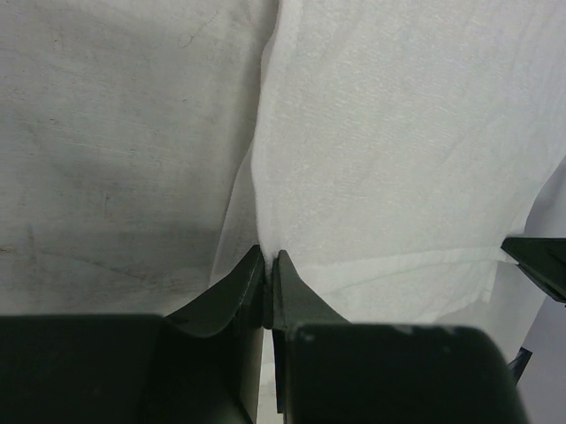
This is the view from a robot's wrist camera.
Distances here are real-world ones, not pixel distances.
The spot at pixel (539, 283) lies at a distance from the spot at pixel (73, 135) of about 43.6 cm.
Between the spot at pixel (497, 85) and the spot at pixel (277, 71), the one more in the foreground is the spot at pixel (277, 71).
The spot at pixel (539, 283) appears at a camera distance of 36.4 cm.
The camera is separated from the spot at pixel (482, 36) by 21.3 cm.
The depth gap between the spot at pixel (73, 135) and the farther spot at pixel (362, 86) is 6.3 cm.
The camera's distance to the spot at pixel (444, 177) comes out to 24.1 cm.
